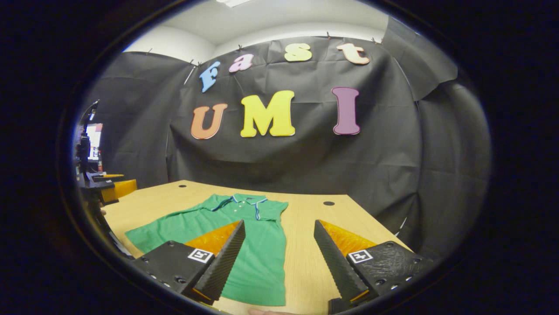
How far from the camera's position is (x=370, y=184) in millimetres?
628

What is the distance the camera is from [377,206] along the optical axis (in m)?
0.58

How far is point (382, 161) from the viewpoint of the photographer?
597mm

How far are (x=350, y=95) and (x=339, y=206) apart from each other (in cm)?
66.8

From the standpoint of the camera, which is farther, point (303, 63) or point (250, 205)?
point (303, 63)

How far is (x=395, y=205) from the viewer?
1.704ft

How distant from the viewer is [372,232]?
321 mm

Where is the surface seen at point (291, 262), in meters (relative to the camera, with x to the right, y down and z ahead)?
(0.027, 0.268, 0.245)

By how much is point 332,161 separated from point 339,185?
0.16 meters

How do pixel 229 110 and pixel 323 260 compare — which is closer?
pixel 323 260

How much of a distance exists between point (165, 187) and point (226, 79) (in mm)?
1016

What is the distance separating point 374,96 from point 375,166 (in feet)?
1.52

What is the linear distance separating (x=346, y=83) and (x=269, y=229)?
35.83 inches

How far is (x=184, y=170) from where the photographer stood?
0.95 meters

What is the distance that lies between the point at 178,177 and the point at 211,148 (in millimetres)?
495

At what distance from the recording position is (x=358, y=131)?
648 millimetres

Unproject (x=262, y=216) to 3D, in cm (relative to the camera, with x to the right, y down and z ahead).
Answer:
(-6.6, 22.7, 46.9)

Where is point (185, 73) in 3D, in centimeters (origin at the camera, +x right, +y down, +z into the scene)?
(-108.6, -113.5, 98.4)

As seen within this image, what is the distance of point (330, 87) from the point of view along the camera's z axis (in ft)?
2.21

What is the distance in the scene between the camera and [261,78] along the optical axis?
2.623 ft

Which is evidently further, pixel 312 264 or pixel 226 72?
pixel 226 72

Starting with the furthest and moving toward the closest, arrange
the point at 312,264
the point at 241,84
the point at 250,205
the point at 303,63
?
the point at 241,84
the point at 303,63
the point at 250,205
the point at 312,264

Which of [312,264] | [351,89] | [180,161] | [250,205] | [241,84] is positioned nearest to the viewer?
[312,264]
